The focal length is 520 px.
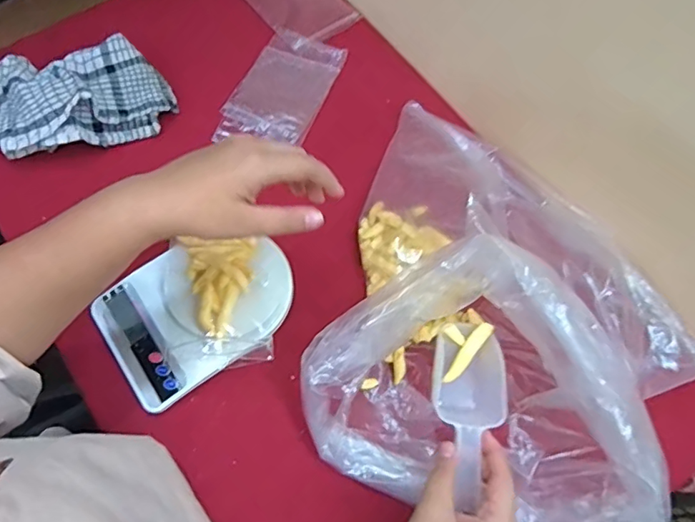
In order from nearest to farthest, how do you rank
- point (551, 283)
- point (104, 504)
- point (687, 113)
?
point (104, 504) → point (551, 283) → point (687, 113)

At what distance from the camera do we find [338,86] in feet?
2.057

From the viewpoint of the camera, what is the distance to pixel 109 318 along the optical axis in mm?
484

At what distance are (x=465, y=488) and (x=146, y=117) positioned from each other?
486 mm

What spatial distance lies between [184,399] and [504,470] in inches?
10.74

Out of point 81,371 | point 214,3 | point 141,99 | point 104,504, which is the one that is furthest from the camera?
point 214,3

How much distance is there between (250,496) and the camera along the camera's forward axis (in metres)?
0.452

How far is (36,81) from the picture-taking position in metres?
0.532

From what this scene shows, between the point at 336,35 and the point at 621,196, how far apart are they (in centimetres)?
48.1

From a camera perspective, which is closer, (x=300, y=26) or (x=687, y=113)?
(x=300, y=26)

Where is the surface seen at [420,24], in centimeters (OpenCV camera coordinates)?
(10.6, -35.6, 79.8)

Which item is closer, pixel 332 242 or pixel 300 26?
pixel 332 242

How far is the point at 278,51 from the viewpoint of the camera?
63.6 centimetres

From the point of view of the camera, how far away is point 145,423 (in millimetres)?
454

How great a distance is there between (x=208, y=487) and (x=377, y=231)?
11.38 inches

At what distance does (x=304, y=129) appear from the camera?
594mm

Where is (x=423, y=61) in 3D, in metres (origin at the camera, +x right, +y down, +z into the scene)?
(0.114, -0.308, 0.822)

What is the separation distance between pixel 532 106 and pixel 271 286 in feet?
1.918

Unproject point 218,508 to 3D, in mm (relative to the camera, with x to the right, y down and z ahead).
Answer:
(-114, 216, 447)

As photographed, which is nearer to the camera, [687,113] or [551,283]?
[551,283]

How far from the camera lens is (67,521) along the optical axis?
233 millimetres

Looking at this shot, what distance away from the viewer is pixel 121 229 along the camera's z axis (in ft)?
1.079

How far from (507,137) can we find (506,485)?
61.8 centimetres
